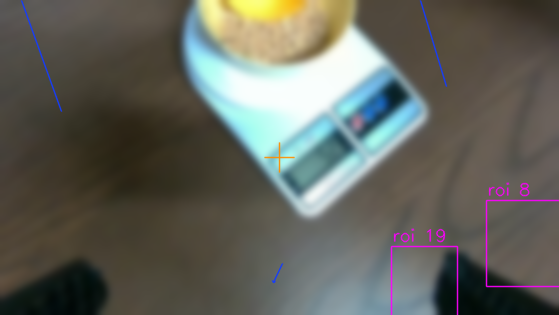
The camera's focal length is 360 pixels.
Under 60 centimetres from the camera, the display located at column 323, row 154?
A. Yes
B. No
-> A
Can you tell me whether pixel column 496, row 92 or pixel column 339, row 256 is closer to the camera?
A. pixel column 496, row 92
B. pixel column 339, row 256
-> B
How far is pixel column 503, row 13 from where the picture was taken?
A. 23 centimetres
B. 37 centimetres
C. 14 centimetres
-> B
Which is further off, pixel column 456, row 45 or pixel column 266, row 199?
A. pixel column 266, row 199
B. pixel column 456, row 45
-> B
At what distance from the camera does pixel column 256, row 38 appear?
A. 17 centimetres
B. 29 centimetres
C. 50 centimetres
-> B
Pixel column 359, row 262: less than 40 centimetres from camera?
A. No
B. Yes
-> B
